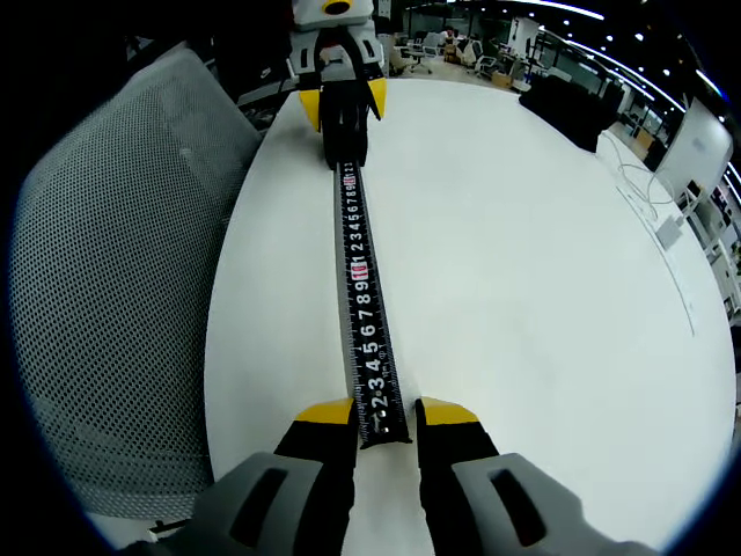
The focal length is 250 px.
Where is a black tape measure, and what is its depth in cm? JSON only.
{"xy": [366, 341], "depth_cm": 13.5}
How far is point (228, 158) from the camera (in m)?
0.237
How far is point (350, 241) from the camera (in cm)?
17.4
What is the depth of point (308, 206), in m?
0.204
